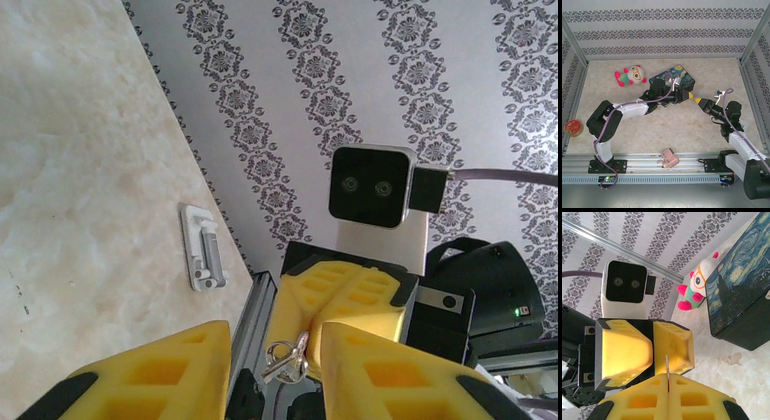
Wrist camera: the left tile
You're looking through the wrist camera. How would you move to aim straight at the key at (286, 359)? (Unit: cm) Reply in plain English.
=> You'd go 0.4 cm to the right and 2.3 cm down.
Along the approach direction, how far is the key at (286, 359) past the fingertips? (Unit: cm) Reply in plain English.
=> 1.3 cm.
